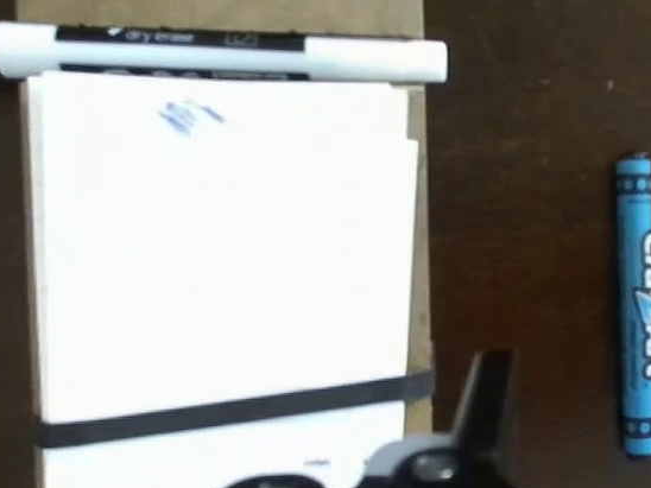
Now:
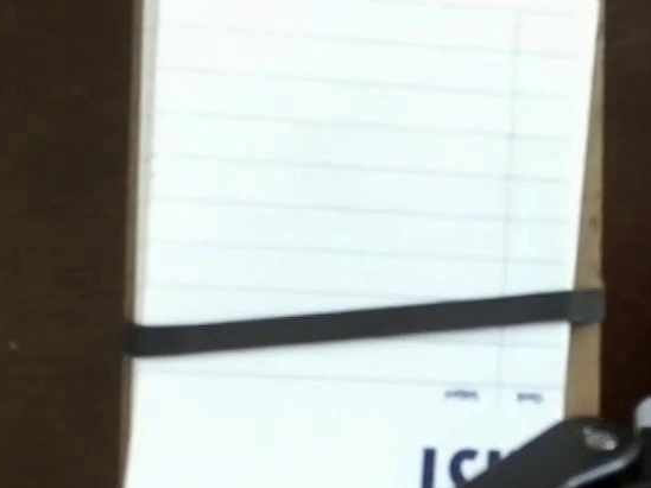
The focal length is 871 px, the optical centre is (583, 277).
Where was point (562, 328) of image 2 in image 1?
[398, 406]
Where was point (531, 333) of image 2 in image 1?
[372, 411]
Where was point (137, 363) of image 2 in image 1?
[45, 453]
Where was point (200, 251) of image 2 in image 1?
[93, 361]
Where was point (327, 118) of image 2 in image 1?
[193, 248]
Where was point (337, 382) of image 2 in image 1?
[214, 460]
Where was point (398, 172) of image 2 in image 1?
[255, 290]
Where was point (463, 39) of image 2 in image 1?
[305, 178]
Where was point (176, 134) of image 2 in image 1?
[66, 267]
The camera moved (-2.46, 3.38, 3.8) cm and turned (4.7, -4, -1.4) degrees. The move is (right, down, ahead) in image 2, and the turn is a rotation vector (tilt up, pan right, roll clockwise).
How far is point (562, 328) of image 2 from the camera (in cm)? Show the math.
Same point in image 1: (398, 406)
Lens distortion: small
Without the rotation = (398, 406) rotated by (-4.7, 4, 1.4) degrees = (454, 474)
Parallax in y = 474 - 328 = 146 px
Pixels from centre = 474 - 277 = 197 px
Depth = (focal length * move down - pixels from centre * move ahead) / parallax = (871 * 3.38 - 197 * 3.8) / 146 = (2943.98 - 748.6) / 146 = 2195.38 / 146 = 15.0 cm
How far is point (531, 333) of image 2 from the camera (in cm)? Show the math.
Same point in image 1: (372, 411)
Lens distortion: small
Without the rotation = (372, 411) rotated by (-4.7, 4, 1.4) degrees = (429, 478)
Parallax in y = 478 - 333 = 145 px
Pixels from centre = 478 - 277 = 201 px
Depth = (focal length * move down - pixels from centre * move ahead) / parallax = (871 * 3.38 - 201 * 3.8) / 145 = (2943.98 - 763.8) / 145 = 2180.18 / 145 = 15.0 cm
